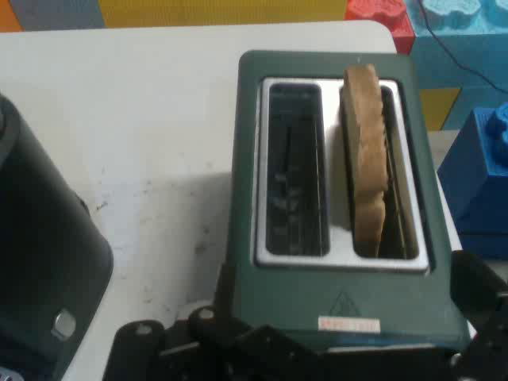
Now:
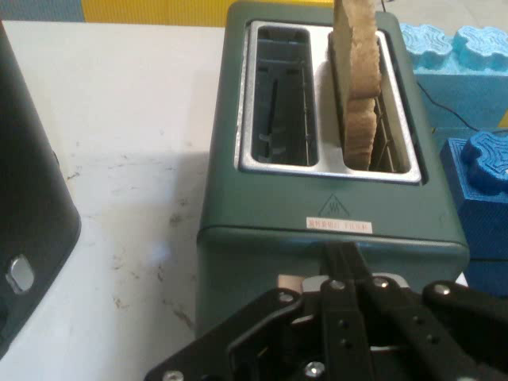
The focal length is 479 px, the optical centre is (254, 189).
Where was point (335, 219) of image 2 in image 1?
[345, 317]
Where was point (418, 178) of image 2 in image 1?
[426, 265]
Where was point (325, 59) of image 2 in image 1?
[337, 123]
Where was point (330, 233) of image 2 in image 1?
[340, 333]
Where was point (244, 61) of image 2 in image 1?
[256, 127]
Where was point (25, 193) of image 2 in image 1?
[60, 258]
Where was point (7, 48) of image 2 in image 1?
[33, 143]
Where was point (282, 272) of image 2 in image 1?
hidden
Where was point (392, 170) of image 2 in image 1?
[402, 244]
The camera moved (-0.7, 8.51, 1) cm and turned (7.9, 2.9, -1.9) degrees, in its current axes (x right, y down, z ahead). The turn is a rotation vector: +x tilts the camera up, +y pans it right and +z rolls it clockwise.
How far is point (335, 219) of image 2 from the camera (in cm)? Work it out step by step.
In image 1: (345, 317)
Lens distortion: small
Corrected for the turn = (345, 317) rotated by (-7.9, -2.9, 1.9) degrees = (318, 392)
Parallax in y = 392 - 219 = 173 px
Pixels from centre = 392 - 189 = 203 px
Depth = (focal length * move down - pixels from centre * move ahead) / parallax = (479 * 8.51 - 203 * 1) / 173 = (4076.29 - 203) / 173 = 3873.29 / 173 = 22.4 cm
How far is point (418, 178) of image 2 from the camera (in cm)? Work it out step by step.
In image 1: (426, 265)
Lens distortion: small
Corrected for the turn = (426, 265) rotated by (-7.9, -2.9, 1.9) degrees = (400, 338)
Parallax in y = 338 - 178 = 160 px
Pixels from centre = 338 - 189 = 149 px
Depth = (focal length * move down - pixels from centre * move ahead) / parallax = (479 * 8.51 - 149 * 1) / 160 = (4076.29 - 149) / 160 = 3927.29 / 160 = 24.5 cm
